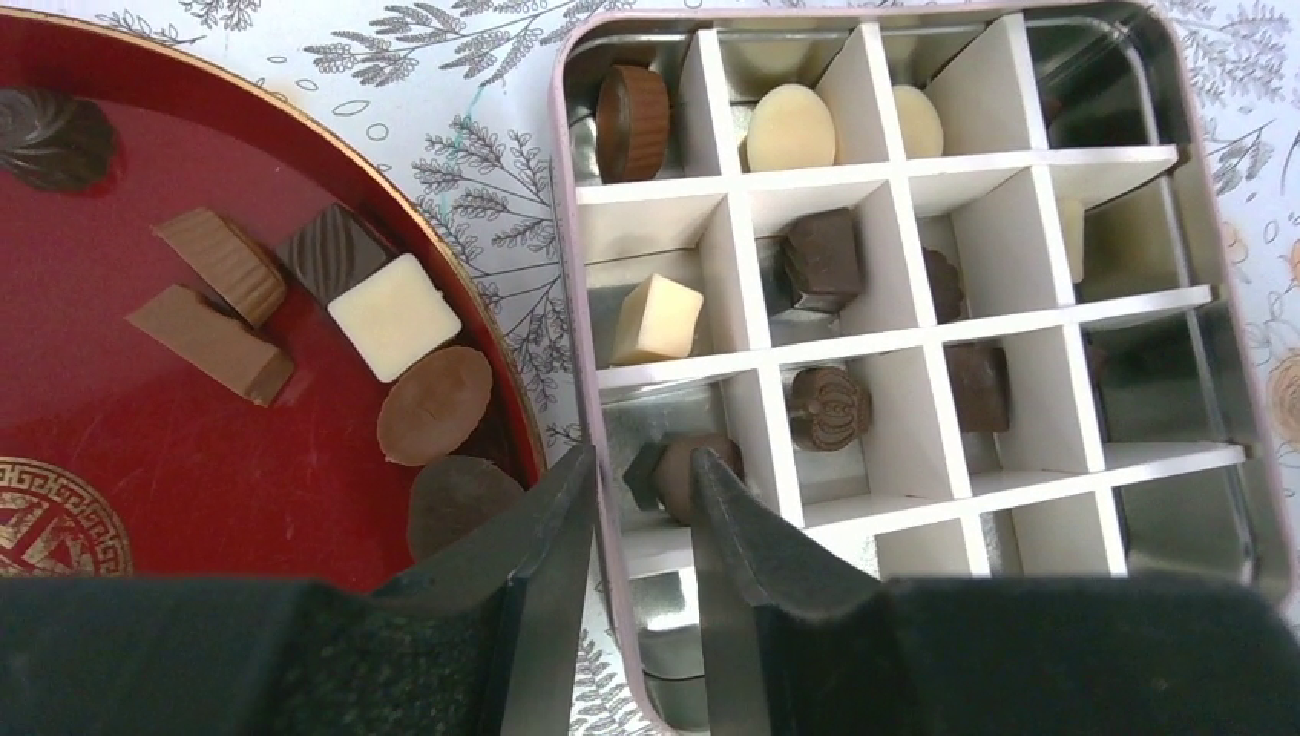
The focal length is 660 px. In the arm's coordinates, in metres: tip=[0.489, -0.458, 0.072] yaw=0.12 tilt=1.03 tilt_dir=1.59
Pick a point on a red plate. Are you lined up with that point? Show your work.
Red plate: pixel (164, 479)
Going straight down, the gripper lands at: (621, 461)
Offset right in the picture: about -0.126 m
Offset up in the picture: about -0.005 m
Picture right, in the arm's axes = (cos(yaw), sin(yaw)) = (cos(0.12), sin(0.12)) = (0.993, 0.120)
Picture up, in the arm's axes = (-sin(yaw), cos(yaw)) = (-0.120, 0.993)
Move = offset right * picture right + offset up * picture up = -0.126 * (0.993, 0.120) + (-0.005) * (-0.120, 0.993) = (-0.125, -0.020) m
Goal = tip + move = (0.489, -0.458) + (-0.125, -0.020) = (0.364, -0.478) m
Length of the move = sqrt((-0.125)^2 + (-0.020)^2) = 0.127 m
Lined up (within 0.02 m)? 0.127 >= 0.02, so no
